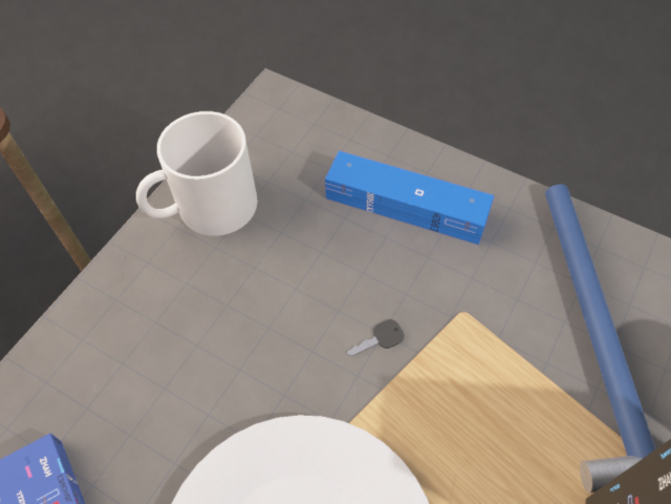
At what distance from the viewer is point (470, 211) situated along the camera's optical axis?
0.700m

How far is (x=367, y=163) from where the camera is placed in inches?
28.99

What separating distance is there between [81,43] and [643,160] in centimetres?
145.9

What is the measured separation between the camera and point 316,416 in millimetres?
608

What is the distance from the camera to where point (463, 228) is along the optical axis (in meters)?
0.706

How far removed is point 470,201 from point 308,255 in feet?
0.598

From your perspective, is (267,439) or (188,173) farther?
(188,173)

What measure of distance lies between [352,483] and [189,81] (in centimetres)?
135.0

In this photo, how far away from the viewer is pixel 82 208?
4.938 ft

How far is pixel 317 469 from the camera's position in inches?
23.29

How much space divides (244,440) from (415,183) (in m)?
0.320

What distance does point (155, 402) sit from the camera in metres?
0.636

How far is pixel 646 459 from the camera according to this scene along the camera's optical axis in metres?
0.458

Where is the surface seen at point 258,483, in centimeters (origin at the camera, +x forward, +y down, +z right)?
(58.7, 20.3, -6.8)

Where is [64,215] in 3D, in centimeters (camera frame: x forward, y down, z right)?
(149.5, -8.0, -60.2)

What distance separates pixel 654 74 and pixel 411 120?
654 millimetres

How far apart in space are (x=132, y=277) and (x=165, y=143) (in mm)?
146

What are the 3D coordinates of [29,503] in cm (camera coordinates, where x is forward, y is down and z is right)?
(56.3, 21.0, -25.5)

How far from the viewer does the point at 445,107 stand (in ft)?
5.406

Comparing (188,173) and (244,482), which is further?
(188,173)
